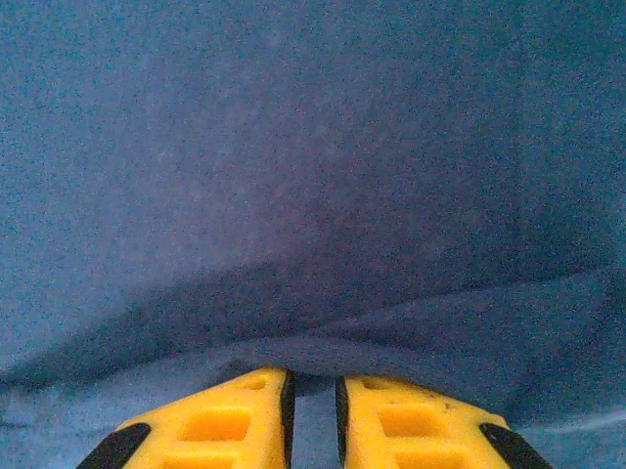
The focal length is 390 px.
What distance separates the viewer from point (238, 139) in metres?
0.100

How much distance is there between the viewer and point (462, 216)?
0.307 ft

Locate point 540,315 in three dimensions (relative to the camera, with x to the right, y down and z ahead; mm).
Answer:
(53, 18, 89)

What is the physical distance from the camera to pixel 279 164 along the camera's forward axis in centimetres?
9.9

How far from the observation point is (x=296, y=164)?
0.322 feet

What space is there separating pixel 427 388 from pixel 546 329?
0.035 m

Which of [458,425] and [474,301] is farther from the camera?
[474,301]

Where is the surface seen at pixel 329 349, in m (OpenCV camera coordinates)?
(0.004, 0.026, 0.090)

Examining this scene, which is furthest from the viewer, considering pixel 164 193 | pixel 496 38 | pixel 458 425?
pixel 164 193

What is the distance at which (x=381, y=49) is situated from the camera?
0.090 m

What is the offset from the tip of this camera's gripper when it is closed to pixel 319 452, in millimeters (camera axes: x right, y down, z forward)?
(1, 25, 15)

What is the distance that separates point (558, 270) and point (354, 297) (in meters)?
0.049

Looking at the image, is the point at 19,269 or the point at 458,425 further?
the point at 19,269

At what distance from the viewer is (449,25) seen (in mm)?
86

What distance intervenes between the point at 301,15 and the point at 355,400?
0.087m

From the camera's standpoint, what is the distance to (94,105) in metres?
0.105

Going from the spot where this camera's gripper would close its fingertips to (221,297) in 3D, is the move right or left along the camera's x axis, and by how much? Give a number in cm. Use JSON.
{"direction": "left", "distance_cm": 2.7}

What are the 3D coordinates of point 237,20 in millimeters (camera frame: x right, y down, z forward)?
(-19, -54, 94)

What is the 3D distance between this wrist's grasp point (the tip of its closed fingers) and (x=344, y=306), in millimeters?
21

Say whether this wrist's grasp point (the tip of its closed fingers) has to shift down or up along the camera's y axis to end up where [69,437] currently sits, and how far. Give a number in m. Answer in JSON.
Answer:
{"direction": "down", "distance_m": 0.028}

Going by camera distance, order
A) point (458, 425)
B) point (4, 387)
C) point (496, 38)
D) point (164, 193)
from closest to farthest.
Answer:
point (458, 425), point (496, 38), point (164, 193), point (4, 387)

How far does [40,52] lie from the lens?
0.342 feet

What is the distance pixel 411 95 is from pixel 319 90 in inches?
0.87

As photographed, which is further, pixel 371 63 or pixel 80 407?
pixel 80 407

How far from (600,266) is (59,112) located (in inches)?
5.71

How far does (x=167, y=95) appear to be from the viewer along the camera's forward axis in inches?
3.96
